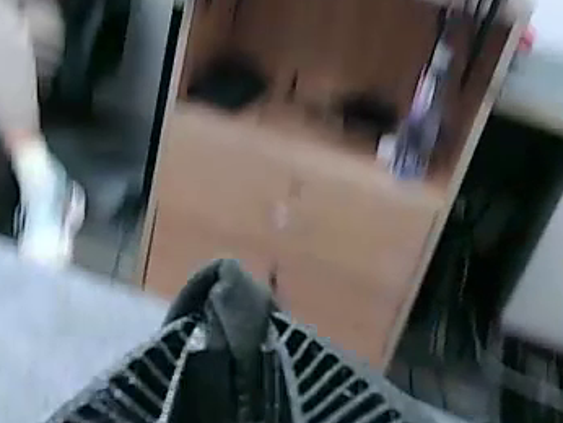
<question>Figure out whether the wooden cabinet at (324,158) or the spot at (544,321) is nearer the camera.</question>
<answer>The wooden cabinet at (324,158)</answer>
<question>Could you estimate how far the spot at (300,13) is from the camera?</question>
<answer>~1.53 m</answer>
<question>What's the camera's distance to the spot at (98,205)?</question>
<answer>~1.97 m</answer>
